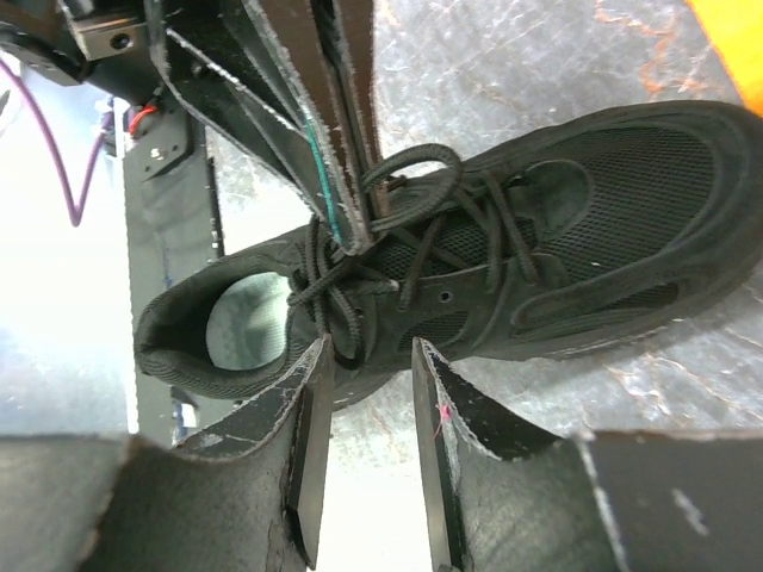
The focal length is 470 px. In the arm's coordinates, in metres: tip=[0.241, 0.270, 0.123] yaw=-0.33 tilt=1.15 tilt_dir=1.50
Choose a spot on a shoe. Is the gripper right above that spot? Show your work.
Shoe: pixel (600, 227)
Where the gripper would land: (481, 366)
Offset right in the picture: about 0.067 m
Offset up in the picture: about 0.041 m
Picture right, in the arm's axes = (cos(yaw), sin(yaw)) = (cos(-0.33), sin(-0.33)) = (0.946, -0.324)
Picture up, in the arm's axes = (-sin(yaw), cos(yaw)) = (0.324, 0.946)
Move = offset right * picture right + offset up * picture up = 0.067 * (0.946, -0.324) + 0.041 * (0.324, 0.946) = (0.077, 0.017) m
Target = tip + move = (0.241, 0.270) + (0.077, 0.017) = (0.318, 0.287) m
Distance to move = sqrt(0.077^2 + 0.017^2) = 0.079 m
Lined up (within 0.02 m)? 0.079 >= 0.02, so no
